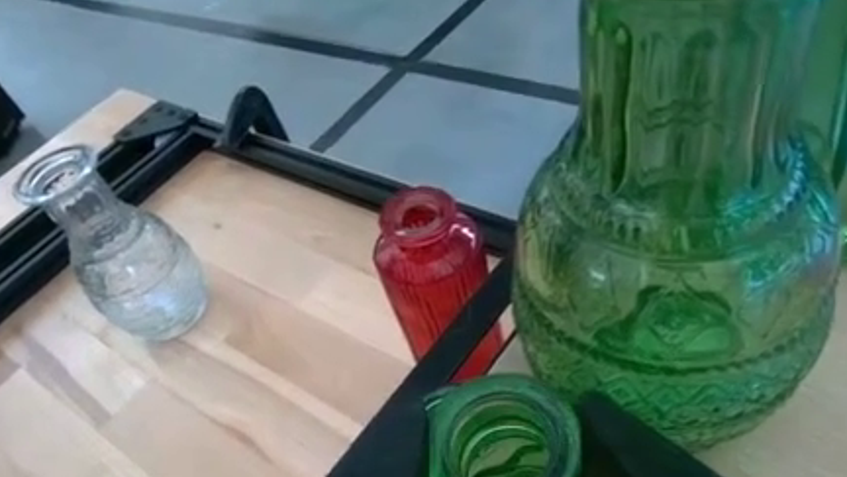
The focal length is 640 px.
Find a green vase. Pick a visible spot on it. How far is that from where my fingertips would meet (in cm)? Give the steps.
Where the fingertips would meet: at (496, 433), depth: about 10.9 cm
Green vase: at (679, 230), depth: about 13.0 cm
Forward = object depth - fingertip depth = 13.0 - 10.9 = 2.1 cm
Right of the fingertips: about 4.0 cm
Down from the fingertips: about -3.8 cm
Straight-line distance = sqrt(forward^2 + right^2 + down^2) = sqrt(2.1^2 + 4.0^2 + (-3.8)^2) = 5.9 cm
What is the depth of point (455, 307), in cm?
30.1
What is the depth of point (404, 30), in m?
2.24
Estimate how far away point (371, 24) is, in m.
2.31
